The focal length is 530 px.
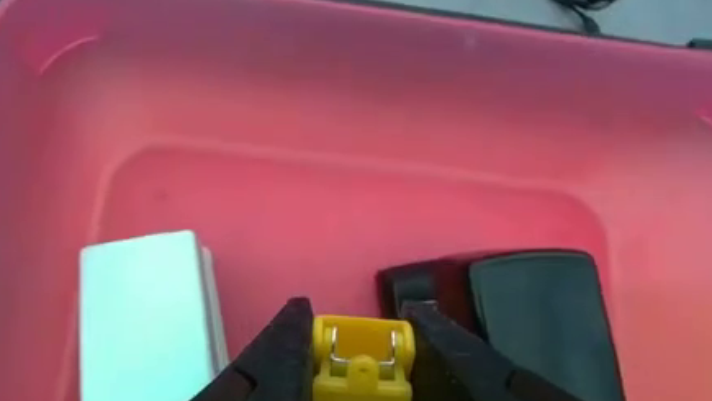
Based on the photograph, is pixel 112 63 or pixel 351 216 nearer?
pixel 112 63

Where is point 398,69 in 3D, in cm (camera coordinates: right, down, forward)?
(1.0, -3.2, 13.1)

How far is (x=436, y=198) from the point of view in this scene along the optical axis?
180 mm

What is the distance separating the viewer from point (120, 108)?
14.8cm

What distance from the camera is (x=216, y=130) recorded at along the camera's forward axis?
159 mm

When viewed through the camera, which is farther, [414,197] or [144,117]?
[414,197]

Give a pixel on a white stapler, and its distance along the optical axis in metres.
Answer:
(148, 328), 0.108 metres

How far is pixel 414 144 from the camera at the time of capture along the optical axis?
170 mm

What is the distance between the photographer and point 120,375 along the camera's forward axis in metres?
0.102

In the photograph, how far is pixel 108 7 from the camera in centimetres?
11.4

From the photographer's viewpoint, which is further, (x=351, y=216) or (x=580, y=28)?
(x=580, y=28)

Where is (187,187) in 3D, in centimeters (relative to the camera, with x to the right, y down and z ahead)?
(-5.2, -0.4, 16.0)

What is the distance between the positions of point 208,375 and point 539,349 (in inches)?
2.77

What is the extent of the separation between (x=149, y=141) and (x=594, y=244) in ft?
0.489

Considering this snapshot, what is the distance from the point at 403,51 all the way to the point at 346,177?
6.0 cm

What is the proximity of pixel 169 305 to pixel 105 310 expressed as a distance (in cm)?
1.4

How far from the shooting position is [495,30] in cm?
11.9

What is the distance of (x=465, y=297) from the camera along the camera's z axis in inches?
4.81
